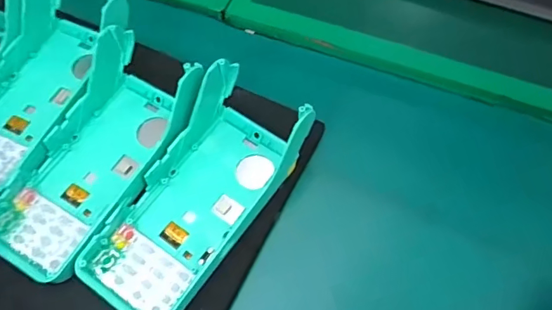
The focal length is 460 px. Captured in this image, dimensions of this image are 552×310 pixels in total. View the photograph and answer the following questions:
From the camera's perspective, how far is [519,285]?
1.139ft

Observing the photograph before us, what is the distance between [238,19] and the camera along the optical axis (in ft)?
1.36

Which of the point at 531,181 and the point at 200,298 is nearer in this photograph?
the point at 200,298

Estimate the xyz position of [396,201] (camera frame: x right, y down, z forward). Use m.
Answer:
(0.099, 0.038, 0.376)

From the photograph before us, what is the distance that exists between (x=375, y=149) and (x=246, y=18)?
16.6 cm

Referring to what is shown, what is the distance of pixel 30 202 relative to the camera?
0.33m

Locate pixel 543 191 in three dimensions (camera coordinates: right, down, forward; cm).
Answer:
(20.9, 2.8, 35.3)

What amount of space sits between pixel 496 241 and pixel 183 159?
9.78 inches

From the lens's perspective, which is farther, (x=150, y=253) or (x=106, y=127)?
(x=106, y=127)

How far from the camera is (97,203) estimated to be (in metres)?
0.33

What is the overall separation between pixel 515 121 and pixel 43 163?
362 mm

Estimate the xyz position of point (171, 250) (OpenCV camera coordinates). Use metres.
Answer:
(-0.069, 0.063, 0.316)

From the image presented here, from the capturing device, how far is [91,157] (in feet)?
1.15

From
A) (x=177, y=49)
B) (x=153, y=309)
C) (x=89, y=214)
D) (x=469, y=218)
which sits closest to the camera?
(x=153, y=309)

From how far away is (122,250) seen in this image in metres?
0.31

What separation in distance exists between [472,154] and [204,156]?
0.21 m

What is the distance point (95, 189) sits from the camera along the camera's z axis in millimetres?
340

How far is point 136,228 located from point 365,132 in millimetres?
191

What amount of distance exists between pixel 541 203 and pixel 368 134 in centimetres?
14.4

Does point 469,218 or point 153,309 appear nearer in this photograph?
point 153,309

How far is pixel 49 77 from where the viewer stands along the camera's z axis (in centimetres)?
38.6

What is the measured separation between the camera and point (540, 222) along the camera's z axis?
352mm

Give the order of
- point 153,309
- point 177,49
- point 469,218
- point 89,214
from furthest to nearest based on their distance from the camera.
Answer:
point 177,49, point 469,218, point 89,214, point 153,309
